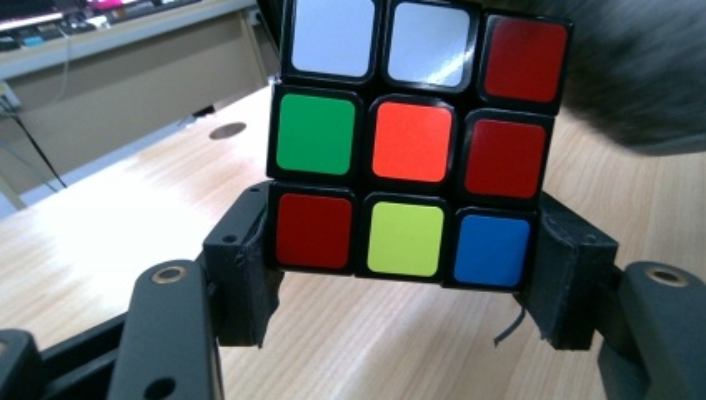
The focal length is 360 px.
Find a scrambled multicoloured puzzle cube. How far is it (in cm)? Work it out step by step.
Position in the image: (418, 95)
Edge pixels: (270, 124), (546, 154)
Size in pixels = sqrt((546 - 270)^2 + (154 - 124)^2) = 278 px
Actual size ≈ 6.1 cm
Distance from the camera = focal length * actual size / size in pixels = 360 * 6.1 / 278 = 7.9 cm
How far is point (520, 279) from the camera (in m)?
0.084
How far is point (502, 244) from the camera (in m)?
0.082
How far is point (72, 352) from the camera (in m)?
0.061
